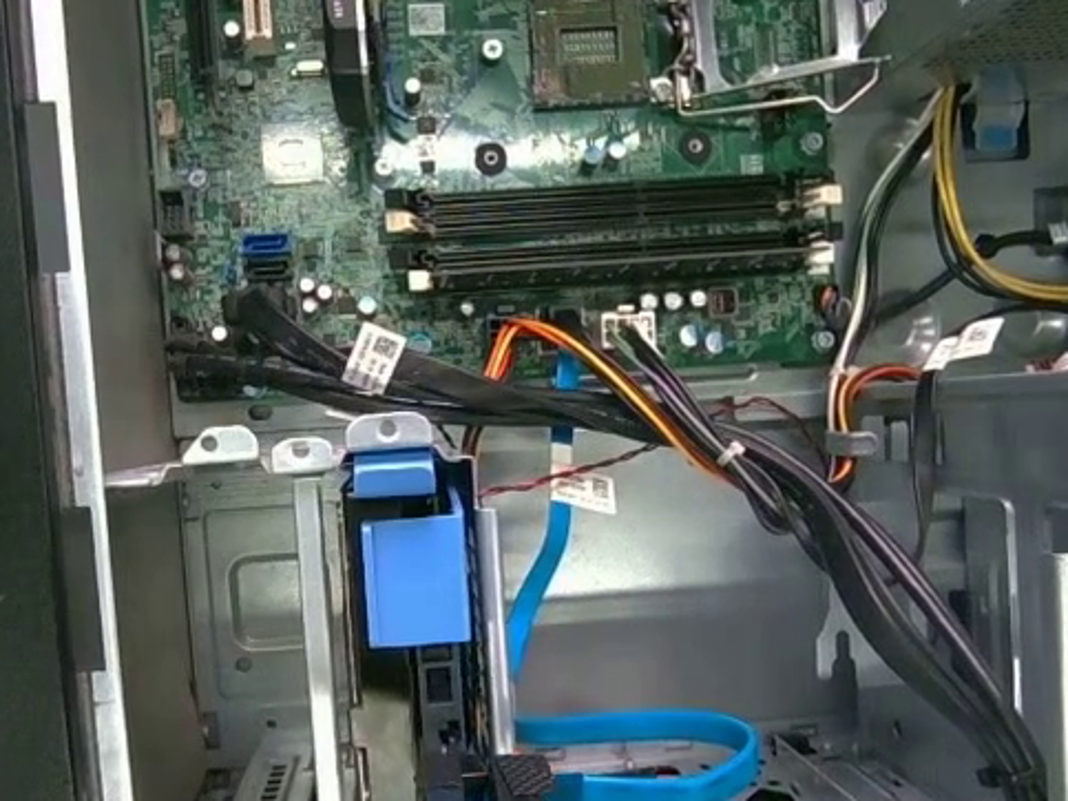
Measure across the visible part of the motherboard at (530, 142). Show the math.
Physical span ≈ 24.6 cm
Edge pixels: (153, 142), (828, 142)
Apparent span = 828 − 153 = 675 px
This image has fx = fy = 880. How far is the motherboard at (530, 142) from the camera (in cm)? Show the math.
Distance = focal length × physical span ÷ apparent span = 880 × 24.6 ÷ 675 = 32.1 cm
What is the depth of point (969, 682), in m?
0.223
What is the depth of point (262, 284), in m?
0.314
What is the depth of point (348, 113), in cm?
28.2
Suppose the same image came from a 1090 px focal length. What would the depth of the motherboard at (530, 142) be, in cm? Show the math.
Distance = focal length × physical span ÷ apparent span = 1090 × 24.6 ÷ 675 = 39.7 cm
